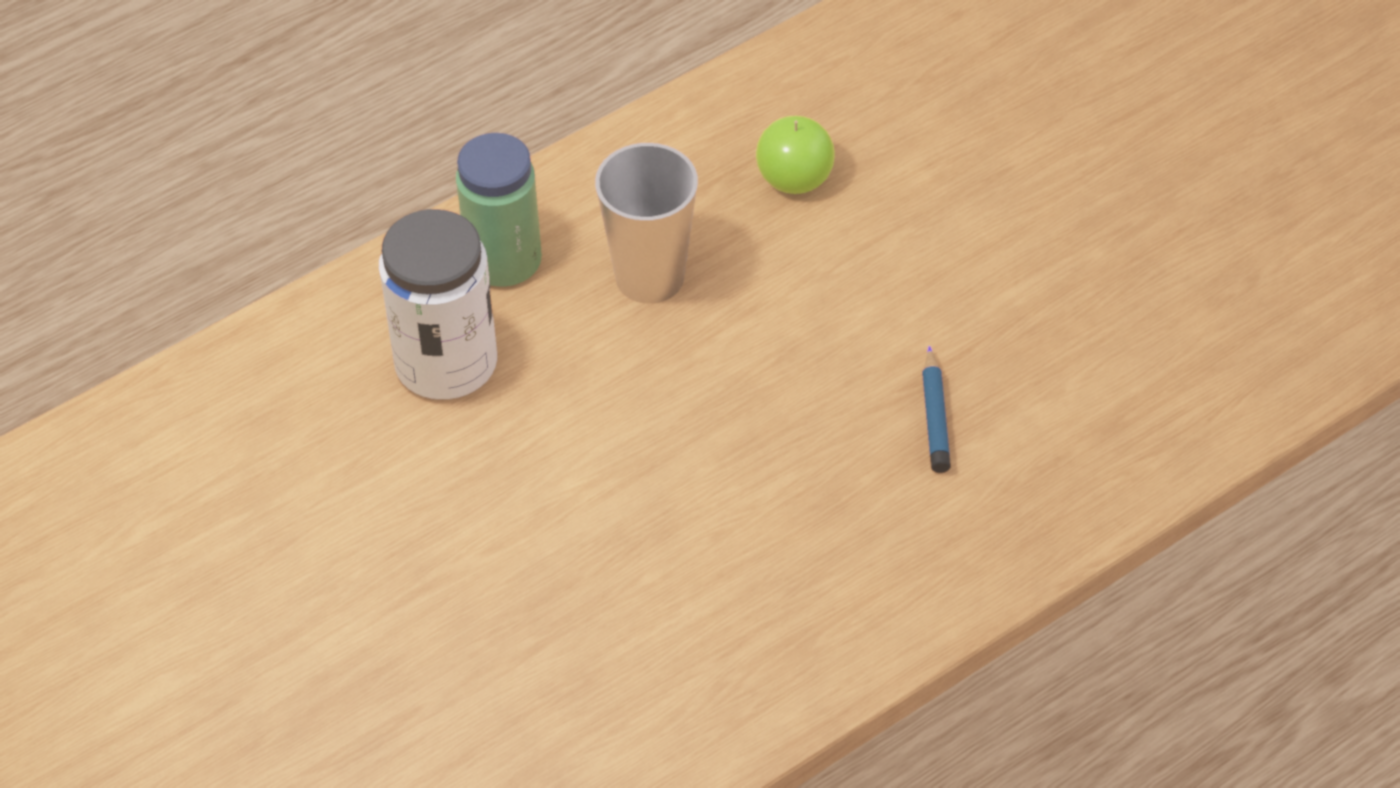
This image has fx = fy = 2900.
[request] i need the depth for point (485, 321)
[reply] 7.1 ft
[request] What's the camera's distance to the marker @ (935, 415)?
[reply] 7.2 ft
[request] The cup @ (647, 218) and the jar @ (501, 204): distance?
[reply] 0.4 ft
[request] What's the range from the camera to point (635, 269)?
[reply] 7.3 ft
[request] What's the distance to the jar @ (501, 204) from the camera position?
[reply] 7.2 ft
